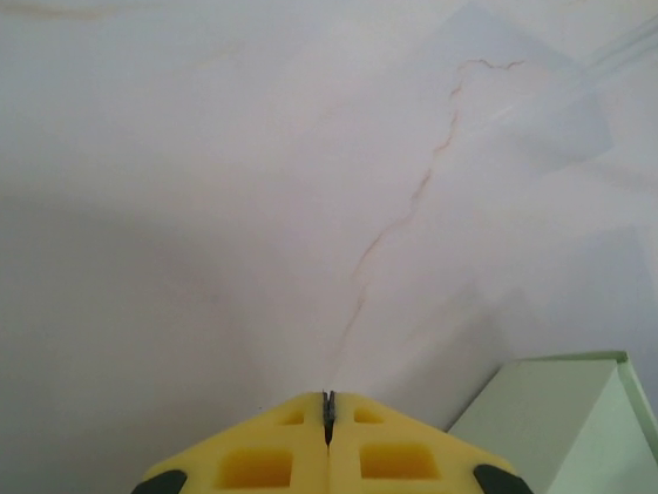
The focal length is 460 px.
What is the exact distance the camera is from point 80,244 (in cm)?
9.9

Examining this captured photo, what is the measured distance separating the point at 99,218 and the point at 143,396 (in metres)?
0.04

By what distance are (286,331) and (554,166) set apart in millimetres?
199

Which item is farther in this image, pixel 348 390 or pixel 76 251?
pixel 348 390

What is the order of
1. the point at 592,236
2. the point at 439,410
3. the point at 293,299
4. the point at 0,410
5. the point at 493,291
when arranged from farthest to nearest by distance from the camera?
the point at 592,236, the point at 493,291, the point at 439,410, the point at 293,299, the point at 0,410

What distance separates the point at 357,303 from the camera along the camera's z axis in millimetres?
143

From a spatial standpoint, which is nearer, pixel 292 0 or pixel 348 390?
pixel 348 390

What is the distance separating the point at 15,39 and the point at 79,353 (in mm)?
72

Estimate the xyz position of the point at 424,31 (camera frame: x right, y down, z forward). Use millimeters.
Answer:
(43, -98, 208)

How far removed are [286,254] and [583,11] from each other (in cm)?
36.0

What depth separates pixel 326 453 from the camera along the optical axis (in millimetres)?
67

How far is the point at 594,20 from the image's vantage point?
1.209 ft

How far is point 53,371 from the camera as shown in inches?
3.56

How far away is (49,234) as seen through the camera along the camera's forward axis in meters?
0.10

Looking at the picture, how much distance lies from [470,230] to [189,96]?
0.397ft

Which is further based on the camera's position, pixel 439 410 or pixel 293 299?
pixel 439 410

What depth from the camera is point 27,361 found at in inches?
3.47

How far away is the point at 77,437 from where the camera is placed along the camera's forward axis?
90 mm

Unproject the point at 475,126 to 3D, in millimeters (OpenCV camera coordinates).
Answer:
(68, -56, 214)

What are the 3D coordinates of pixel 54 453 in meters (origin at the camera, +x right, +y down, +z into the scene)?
(-0.053, 0.040, 0.087)

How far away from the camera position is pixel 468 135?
0.21 m

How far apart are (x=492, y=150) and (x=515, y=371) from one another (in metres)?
0.10

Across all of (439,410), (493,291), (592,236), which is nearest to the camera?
(439,410)
